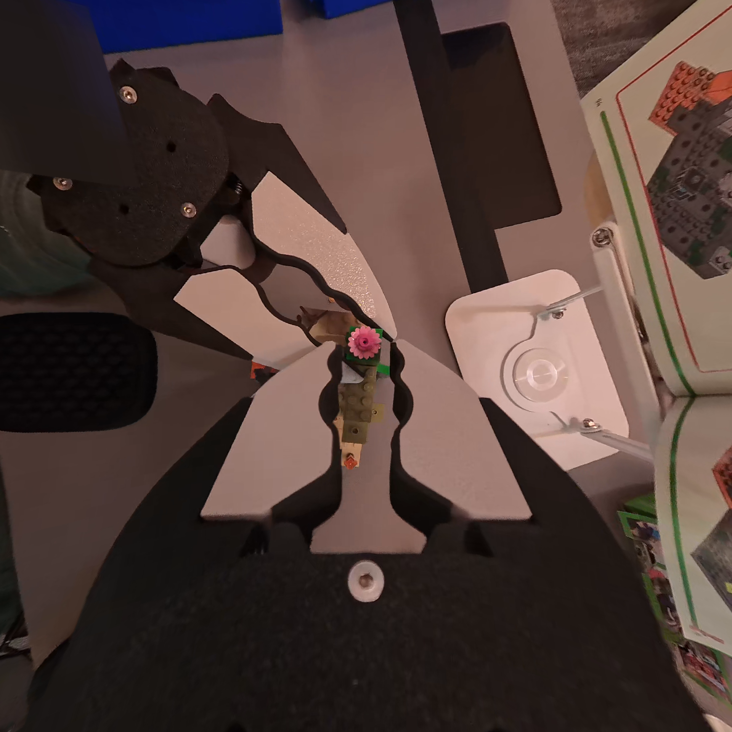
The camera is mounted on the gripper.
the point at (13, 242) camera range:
21 cm.
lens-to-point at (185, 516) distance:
6 cm.
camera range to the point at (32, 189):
12 cm.
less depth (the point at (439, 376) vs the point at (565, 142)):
The point at (439, 376).
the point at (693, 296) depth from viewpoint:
16 cm.
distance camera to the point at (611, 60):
116 cm.
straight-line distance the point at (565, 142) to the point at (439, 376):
45 cm.
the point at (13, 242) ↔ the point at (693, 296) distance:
43 cm.
